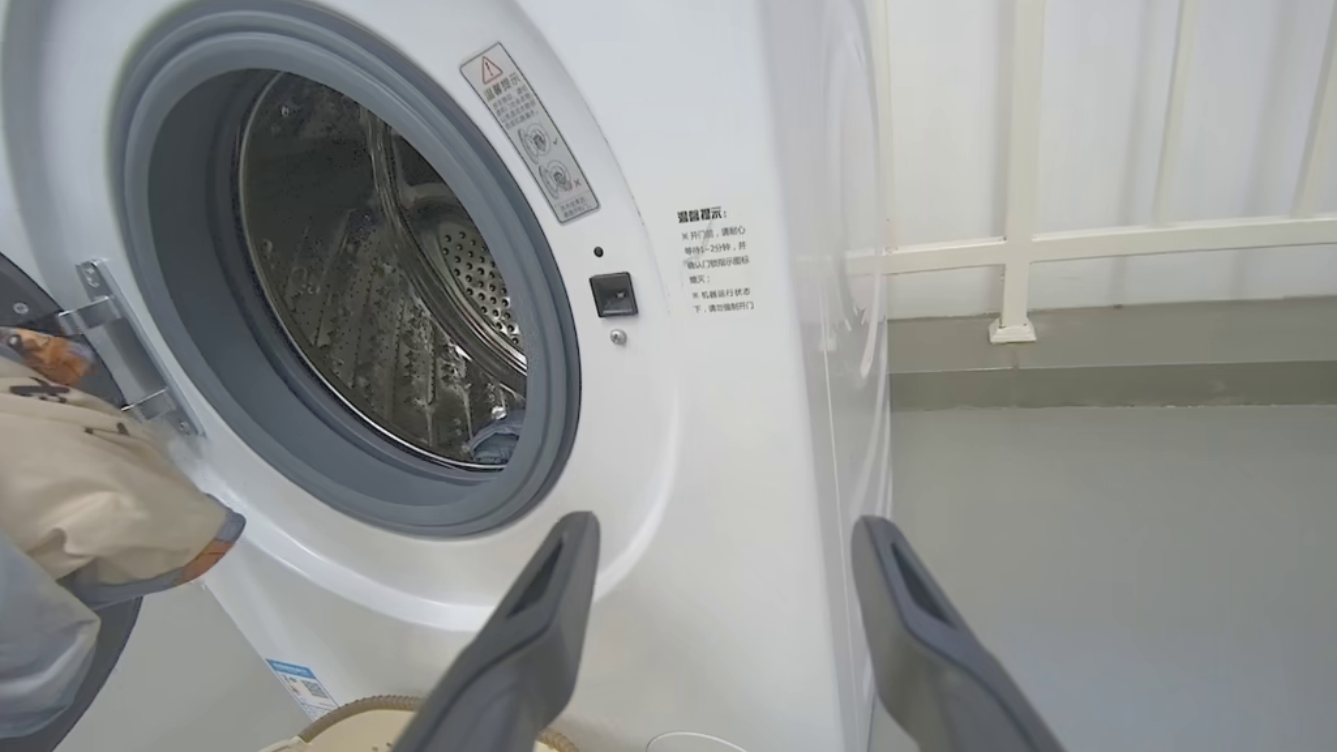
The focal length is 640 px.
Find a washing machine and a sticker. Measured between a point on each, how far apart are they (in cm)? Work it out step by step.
Washing machine: pixel (453, 263), depth ~ 68.5 cm
Sticker: pixel (493, 77), depth ~ 28.2 cm
Gap across the image ~ 17.9 cm
Depth gap = 68.5 - 28.2 = 40.3 cm
Straight-line distance = sqrt(gap across the image**2 + depth gap**2) = sqrt(17.9**2 + 40.3**2) = 44.1 cm
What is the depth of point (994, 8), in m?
0.84
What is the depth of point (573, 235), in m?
0.31
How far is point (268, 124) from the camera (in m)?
0.44
